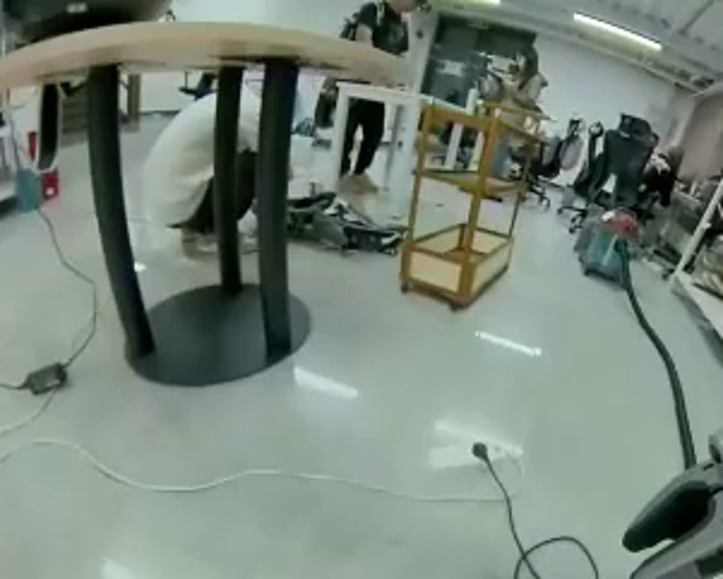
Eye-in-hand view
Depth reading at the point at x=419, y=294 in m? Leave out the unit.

1.55

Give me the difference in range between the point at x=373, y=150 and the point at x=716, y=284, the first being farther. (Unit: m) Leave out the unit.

1.42

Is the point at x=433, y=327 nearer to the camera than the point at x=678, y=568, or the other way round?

point at x=678, y=568

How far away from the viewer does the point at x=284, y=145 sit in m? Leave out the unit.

0.90

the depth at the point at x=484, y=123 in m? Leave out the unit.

1.24

